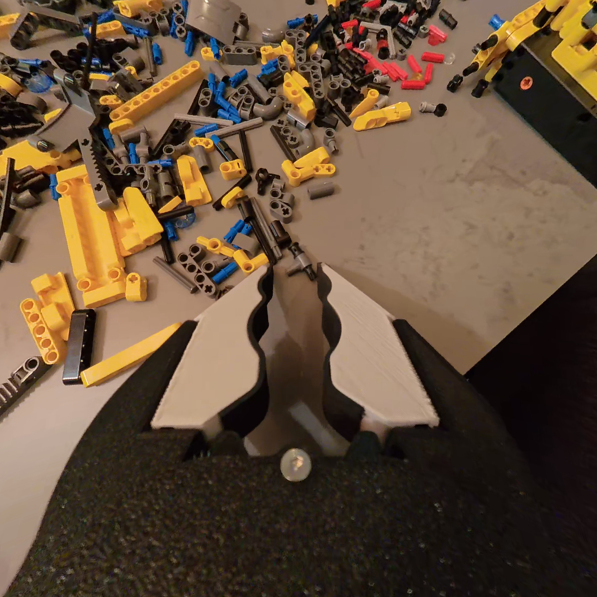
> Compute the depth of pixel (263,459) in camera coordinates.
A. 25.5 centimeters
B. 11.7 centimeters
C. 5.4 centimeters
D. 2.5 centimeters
C
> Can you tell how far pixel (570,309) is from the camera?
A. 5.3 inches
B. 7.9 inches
B
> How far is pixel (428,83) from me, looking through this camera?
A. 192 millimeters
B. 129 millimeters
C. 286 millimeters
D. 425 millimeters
A
